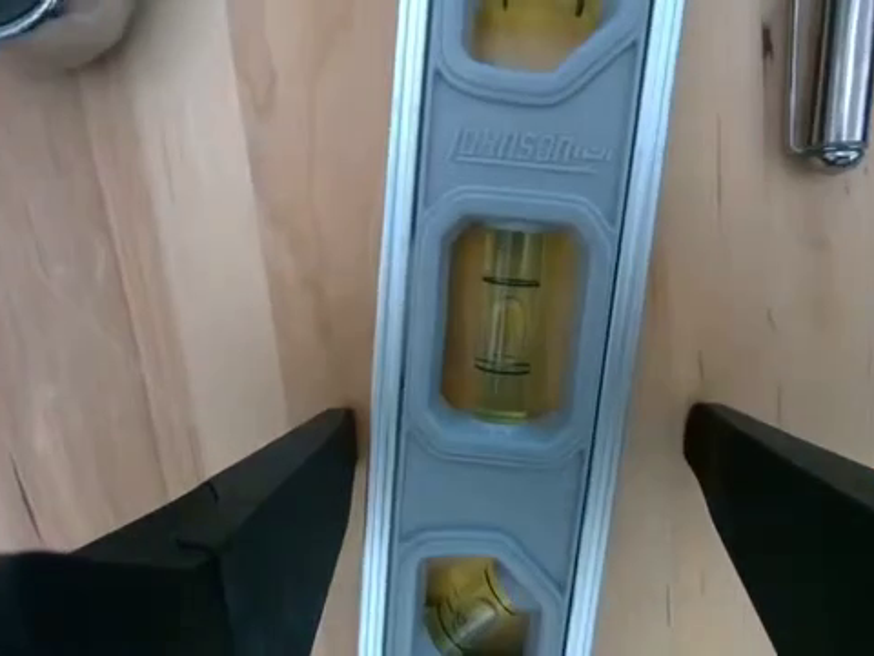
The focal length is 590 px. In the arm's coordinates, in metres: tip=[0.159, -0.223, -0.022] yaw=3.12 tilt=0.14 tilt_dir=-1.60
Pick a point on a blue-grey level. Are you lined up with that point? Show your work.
Blue-grey level: pixel (518, 328)
Where the gripper would land: (531, 437)
Error right in the image ≈ -0.005 m
Error up in the image ≈ 0.024 m
Image right, in the arm's axes = (cos(yaw), sin(yaw)) = (cos(3.12), sin(3.12)) = (-1.000, 0.022)
Image up, in the arm's axes = (-sin(yaw), cos(yaw)) = (-0.022, -1.000)
Move = error right × image right + error up × image up = -0.005 × (-1.000, 0.022) + 0.024 × (-0.022, -1.000) = (0.004, -0.024) m
Goal = tip + move = (0.159, -0.223) + (0.004, -0.024) = (0.163, -0.247) m
Length of the move = √(0.004² + (-0.024)²) = 0.024 m
Lined up (within 0.02 m)? 0.024 ≥ 0.02, so no
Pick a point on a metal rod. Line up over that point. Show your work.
Metal rod: pixel (836, 82)
Where the gripper would land: (531, 437)
Error right in the image ≈ 0.040 m
Error up in the image ≈ 0.059 m
Image right, in the arm's axes = (cos(yaw), sin(yaw)) = (cos(3.12), sin(3.12)) = (-1.000, 0.022)
Image up, in the arm's axes = (-sin(yaw), cos(yaw)) = (-0.022, -1.000)
Move = error right × image right + error up × image up = 0.040 × (-1.000, 0.022) + 0.059 × (-0.022, -1.000) = (-0.041, -0.058) m
Goal = tip + move = (0.159, -0.223) + (-0.041, -0.058) = (0.118, -0.281) m
Length of the move = √((-0.041)² + (-0.058)²) = 0.071 m
Lined up to begin with (within 0.02 m)? 0.071 ≥ 0.02, so no
